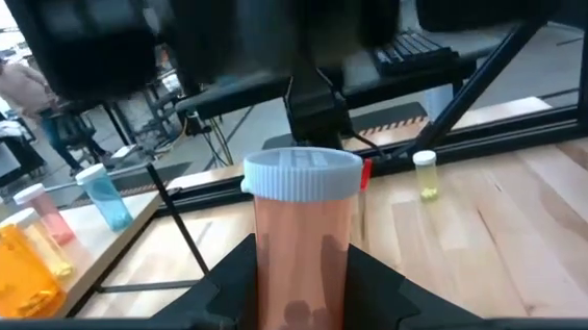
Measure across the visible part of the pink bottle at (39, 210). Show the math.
Actual span ≈ 6.3 cm
Edges: (26, 189), (62, 245)
Apparent span = sqrt((62 - 26)^2 + (245 - 189)^2) = 67 px
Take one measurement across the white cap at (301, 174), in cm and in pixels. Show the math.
Actual span ≈ 2.8 cm
Edges: (245, 174), (361, 174)
Apparent span = 361 - 245 = 116 px
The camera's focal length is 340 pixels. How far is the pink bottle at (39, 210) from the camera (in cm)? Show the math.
Depth = focal length * actual span / apparent span = 340 * 6.3 / 67 = 32.0 cm
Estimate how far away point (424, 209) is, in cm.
42.8
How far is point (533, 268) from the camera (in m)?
0.307
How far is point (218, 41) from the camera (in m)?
0.104
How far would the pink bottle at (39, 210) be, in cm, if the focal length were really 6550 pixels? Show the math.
Depth = focal length * actual span / apparent span = 6550 * 6.3 / 67 = 615.9 cm
